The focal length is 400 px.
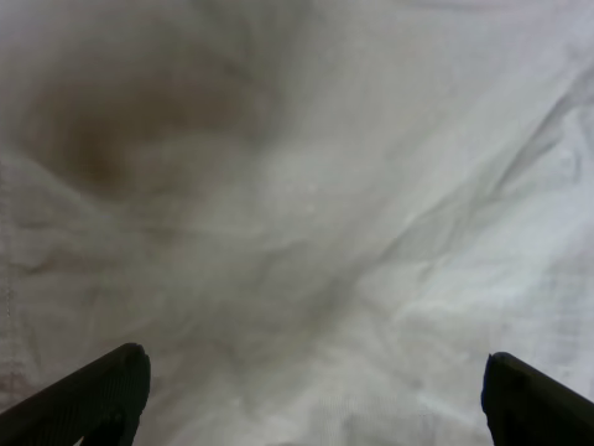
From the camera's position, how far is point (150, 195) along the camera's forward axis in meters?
0.156

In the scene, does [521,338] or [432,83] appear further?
[521,338]

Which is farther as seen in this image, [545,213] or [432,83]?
[545,213]

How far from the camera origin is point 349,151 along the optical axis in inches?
6.33

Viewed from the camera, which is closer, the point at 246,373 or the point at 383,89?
the point at 383,89

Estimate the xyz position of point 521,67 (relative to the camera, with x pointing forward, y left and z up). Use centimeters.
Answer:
(16.0, -9.3, 6.4)

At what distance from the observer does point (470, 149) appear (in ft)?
0.547

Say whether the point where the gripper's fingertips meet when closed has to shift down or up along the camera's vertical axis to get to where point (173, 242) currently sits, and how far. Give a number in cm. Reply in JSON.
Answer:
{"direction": "up", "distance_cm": 2.6}

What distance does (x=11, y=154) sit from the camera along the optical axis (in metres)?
0.146

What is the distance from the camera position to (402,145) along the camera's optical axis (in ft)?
0.533

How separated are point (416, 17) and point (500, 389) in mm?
131

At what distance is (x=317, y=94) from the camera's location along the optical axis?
15.3 centimetres

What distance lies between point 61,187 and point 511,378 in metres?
0.156

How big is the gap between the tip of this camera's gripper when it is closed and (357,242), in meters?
0.084

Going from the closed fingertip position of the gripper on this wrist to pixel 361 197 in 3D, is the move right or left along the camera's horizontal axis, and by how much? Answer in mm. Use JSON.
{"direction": "right", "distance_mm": 23}

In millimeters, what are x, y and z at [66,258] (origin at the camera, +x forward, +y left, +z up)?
(158, 88, -14)

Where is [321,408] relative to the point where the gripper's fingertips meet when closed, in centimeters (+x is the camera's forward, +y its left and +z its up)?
(9.8, -0.7, -5.6)

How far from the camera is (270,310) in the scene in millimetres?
175

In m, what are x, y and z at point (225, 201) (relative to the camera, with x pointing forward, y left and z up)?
(0.160, 0.028, 0.008)

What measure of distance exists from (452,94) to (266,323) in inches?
4.88

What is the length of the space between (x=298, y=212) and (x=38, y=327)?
113mm

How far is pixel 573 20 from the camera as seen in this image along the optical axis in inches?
6.17

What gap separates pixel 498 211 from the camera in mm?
176

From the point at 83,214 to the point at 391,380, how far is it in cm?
15.5

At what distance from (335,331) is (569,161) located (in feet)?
0.430

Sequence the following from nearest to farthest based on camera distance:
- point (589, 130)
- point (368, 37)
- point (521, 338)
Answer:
1. point (368, 37)
2. point (589, 130)
3. point (521, 338)

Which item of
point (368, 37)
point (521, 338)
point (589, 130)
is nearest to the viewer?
point (368, 37)
